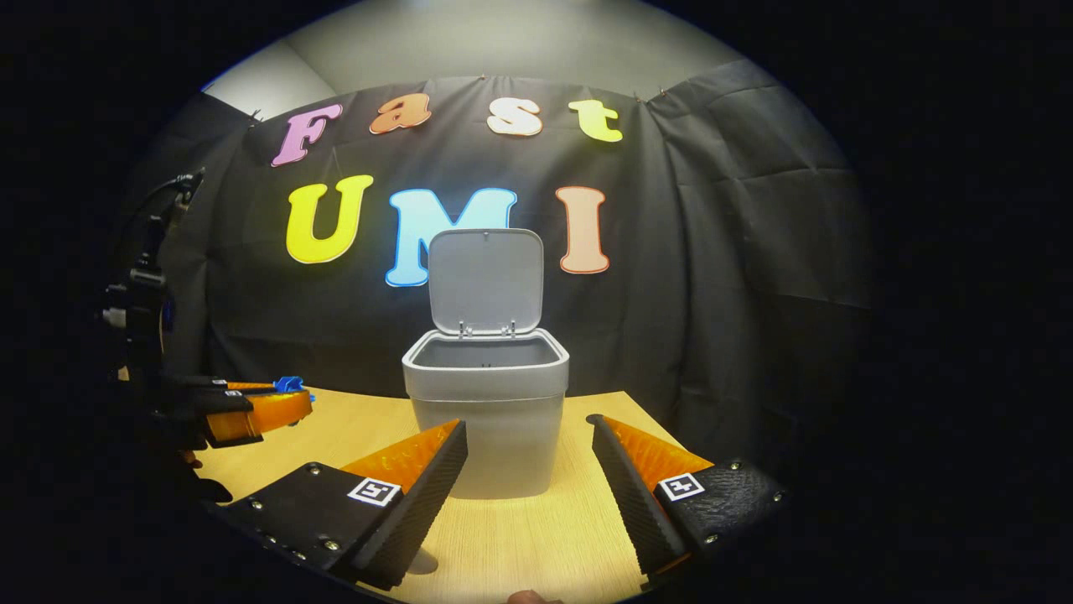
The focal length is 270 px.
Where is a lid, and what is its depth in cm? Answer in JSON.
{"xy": [486, 261], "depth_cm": 43.0}
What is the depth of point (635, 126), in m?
0.730
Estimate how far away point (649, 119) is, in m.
0.734
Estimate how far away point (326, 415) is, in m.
0.461
